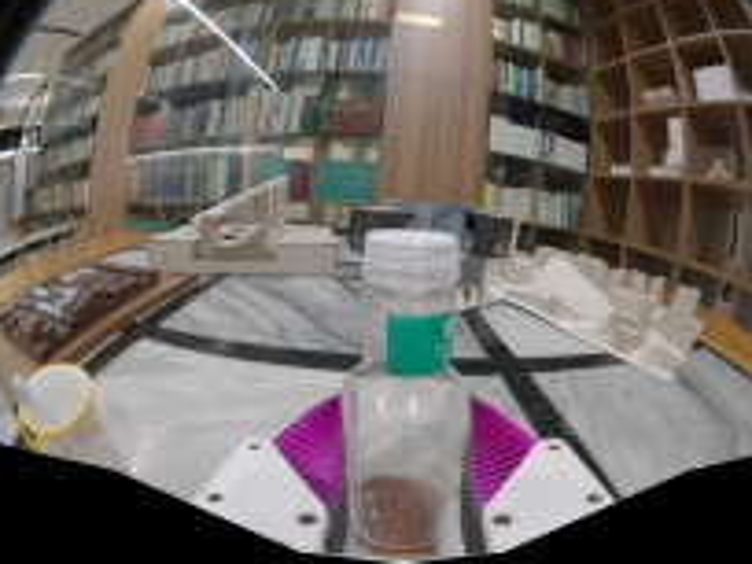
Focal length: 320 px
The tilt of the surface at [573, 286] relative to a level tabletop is 44°.
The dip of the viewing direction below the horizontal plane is 16°.
